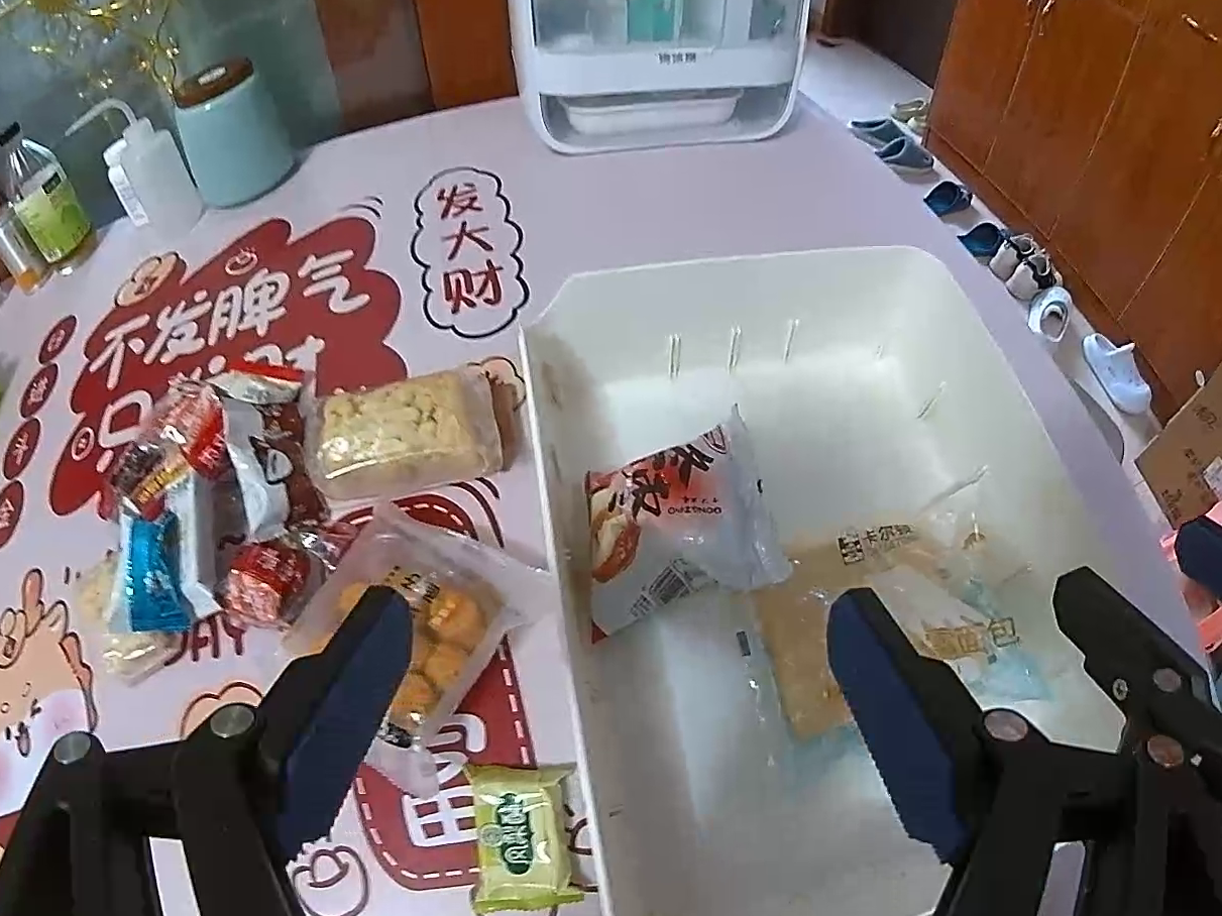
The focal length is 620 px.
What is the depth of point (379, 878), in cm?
22.3
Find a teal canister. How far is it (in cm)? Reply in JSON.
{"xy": [232, 137], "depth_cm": 46.3}
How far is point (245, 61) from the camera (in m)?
0.448
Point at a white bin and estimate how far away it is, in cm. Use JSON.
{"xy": [866, 374], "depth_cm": 38.0}
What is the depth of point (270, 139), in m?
0.500
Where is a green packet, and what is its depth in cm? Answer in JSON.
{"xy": [524, 857], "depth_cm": 22.1}
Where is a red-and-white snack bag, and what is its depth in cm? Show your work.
Location: (680, 521)
Edges: (590, 551), (761, 494)
Size in pixels = sqrt((761 - 590)^2 + (551 - 494)^2) = 180 px
True size: about 7.9 cm
Distance from the camera = focal length * true size / size in pixels = 620 * 7.9 / 180 = 27.2 cm
